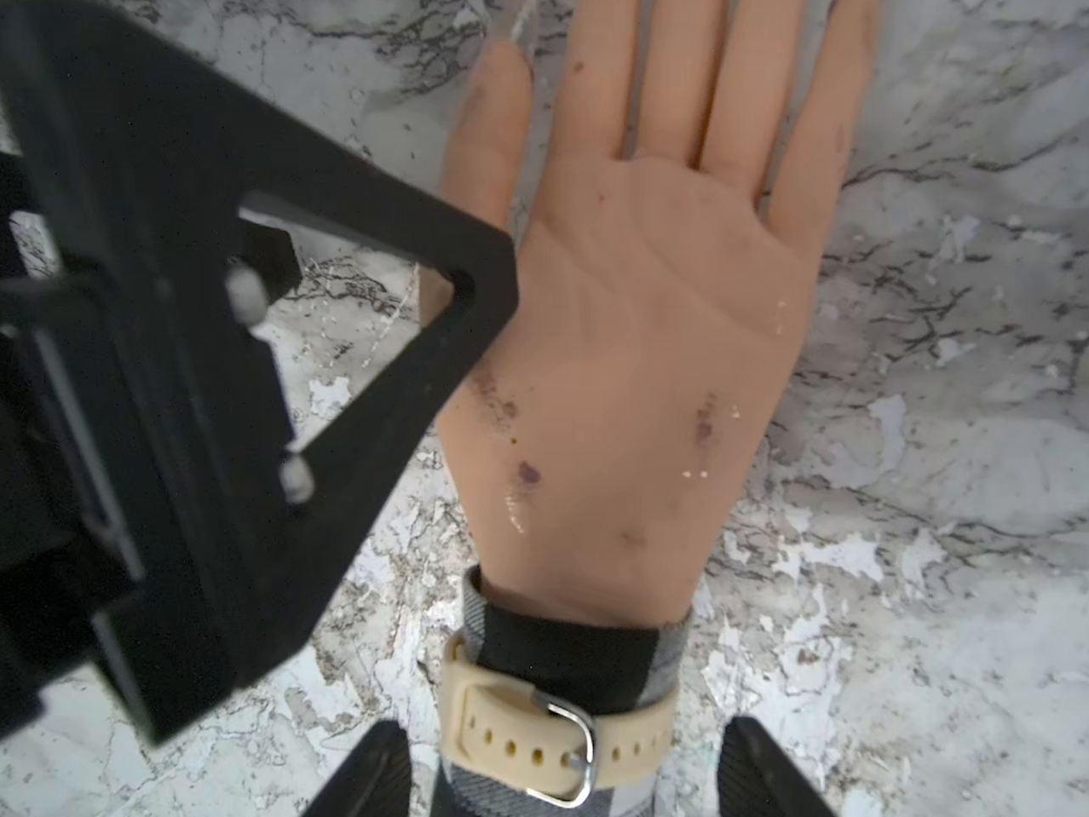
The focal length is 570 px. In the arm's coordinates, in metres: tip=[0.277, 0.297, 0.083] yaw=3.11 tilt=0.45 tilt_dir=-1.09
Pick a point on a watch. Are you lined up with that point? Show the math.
Watch: at (504, 733)
Spot straight below the gripper: (578, 684)
Error right in the image ~ -0.015 m
Error up in the image ~ -0.009 m
Image right, in the arm's axes = (cos(yaw), sin(yaw)) = (cos(3.11), sin(3.11)) = (-1.000, 0.032)
Image up, in the arm's axes = (-sin(yaw), cos(yaw)) = (-0.032, -1.000)
Move = error right * image right + error up * image up = -0.015 * (-1.000, 0.032) + (-0.009) * (-0.032, -1.000) = (0.015, 0.009) m
New position = tip + move = (0.277, 0.297) + (0.015, 0.009) = (0.292, 0.306) m
Length of the move = sqrt(0.015**2 + 0.009**2) = 0.017 m
Lined up (within 0.02 m)? 0.017 < 0.02, so yes
